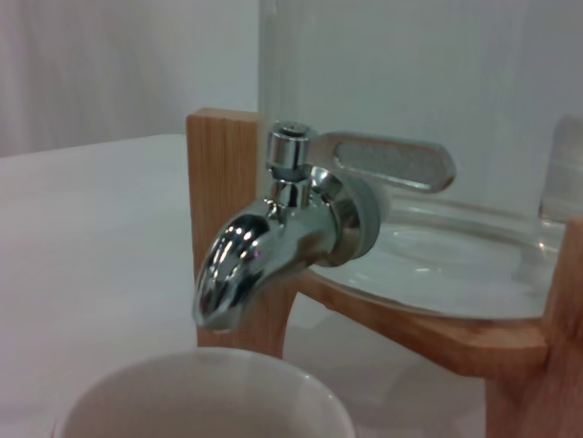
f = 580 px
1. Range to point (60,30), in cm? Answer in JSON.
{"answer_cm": 90.9}
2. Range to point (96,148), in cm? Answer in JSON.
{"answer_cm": 65.4}
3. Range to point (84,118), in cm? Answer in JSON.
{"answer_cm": 92.6}
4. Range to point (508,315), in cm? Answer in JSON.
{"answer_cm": 19.0}
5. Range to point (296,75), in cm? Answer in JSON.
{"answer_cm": 19.0}
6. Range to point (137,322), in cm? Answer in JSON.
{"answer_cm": 35.7}
